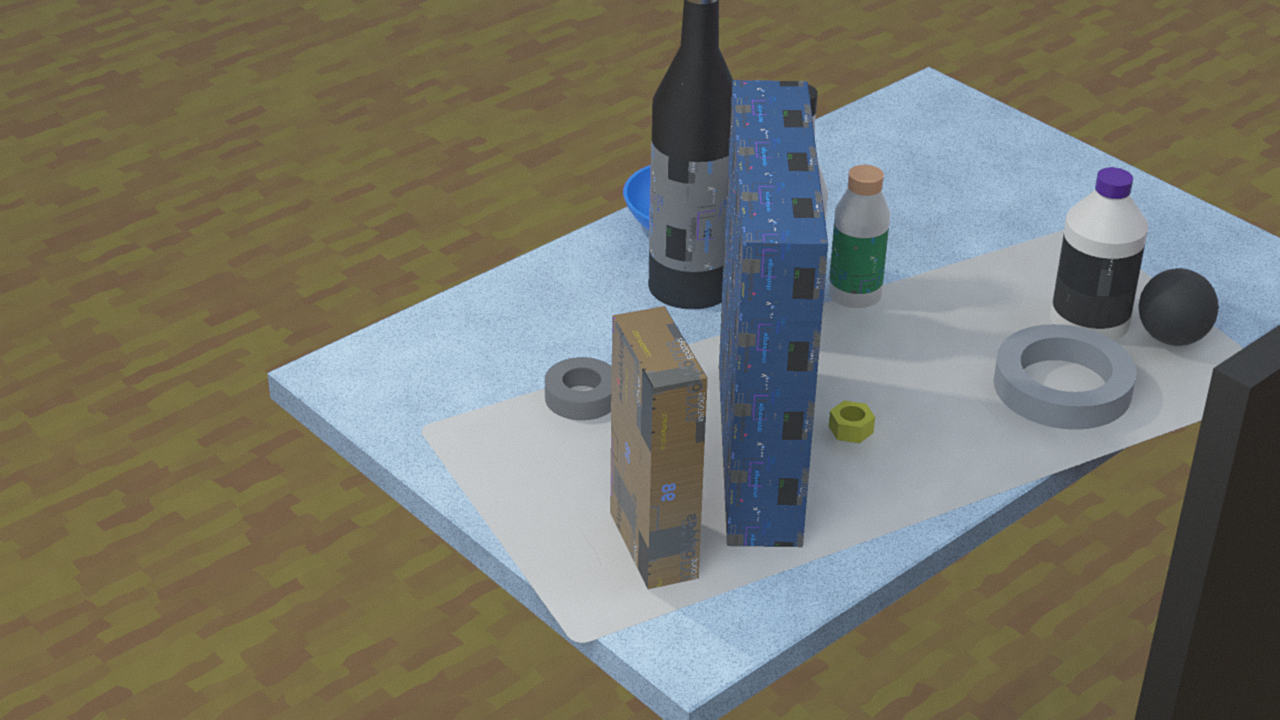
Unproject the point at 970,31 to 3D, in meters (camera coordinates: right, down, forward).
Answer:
(0.645, -0.641, 4.057)

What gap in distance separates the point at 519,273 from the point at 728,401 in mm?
352

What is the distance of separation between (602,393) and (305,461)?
134.7 cm

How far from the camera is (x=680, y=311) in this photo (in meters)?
1.821

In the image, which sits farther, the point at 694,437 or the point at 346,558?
the point at 346,558

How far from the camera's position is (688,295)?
5.953 ft

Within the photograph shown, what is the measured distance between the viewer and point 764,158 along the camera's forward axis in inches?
58.96

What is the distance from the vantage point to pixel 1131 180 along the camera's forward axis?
1.728m

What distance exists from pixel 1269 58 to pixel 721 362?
8.592 feet

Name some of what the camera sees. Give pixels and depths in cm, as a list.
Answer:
- ball (1178,307): 174.7 cm

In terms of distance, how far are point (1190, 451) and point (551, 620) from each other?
5.613 ft

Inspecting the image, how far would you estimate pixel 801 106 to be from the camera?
1.560 meters

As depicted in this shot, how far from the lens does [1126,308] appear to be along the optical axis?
1781 mm

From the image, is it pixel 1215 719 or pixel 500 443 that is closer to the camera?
pixel 1215 719

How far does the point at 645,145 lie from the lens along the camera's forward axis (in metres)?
3.685

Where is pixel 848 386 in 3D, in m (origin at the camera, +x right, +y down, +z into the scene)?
(0.174, 0.022, 1.736)

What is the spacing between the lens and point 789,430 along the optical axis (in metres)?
1.504

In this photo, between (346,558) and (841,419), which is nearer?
(841,419)
